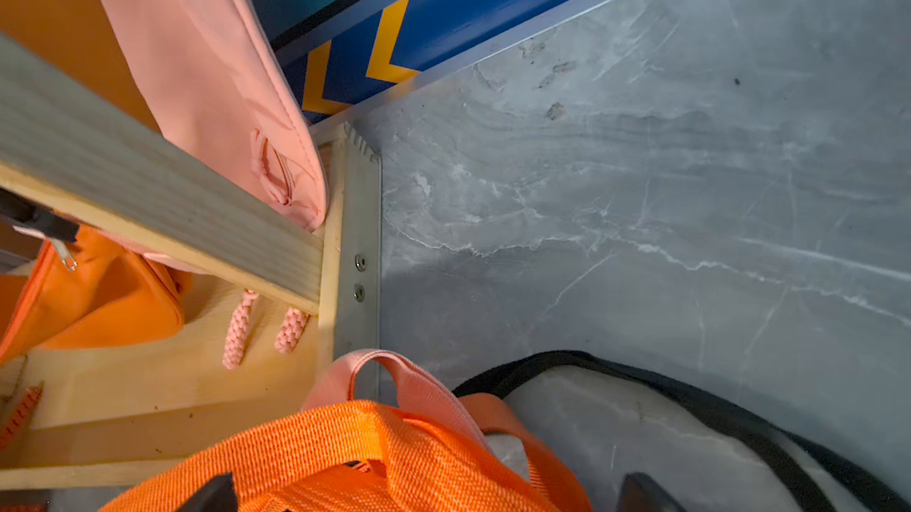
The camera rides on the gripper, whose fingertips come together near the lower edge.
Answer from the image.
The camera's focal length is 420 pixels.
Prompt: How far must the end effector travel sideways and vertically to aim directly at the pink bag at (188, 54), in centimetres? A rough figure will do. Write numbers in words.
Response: left by sixteen centimetres; up by eight centimetres

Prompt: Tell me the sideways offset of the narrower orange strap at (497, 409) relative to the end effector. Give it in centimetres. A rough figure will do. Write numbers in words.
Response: right by four centimetres

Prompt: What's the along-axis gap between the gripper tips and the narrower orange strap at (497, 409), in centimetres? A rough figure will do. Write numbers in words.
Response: eleven centimetres

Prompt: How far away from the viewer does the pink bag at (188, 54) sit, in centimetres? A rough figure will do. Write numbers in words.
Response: twenty-eight centimetres

